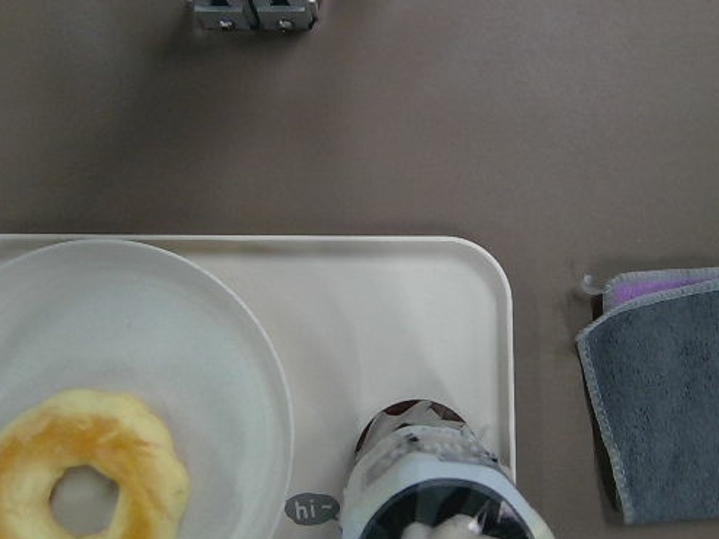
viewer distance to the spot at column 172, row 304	0.360 meters
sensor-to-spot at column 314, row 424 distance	0.357 meters
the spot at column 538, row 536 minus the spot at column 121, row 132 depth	-0.180 meters
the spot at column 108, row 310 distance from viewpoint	0.363 meters
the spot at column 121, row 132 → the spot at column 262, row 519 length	0.222 meters
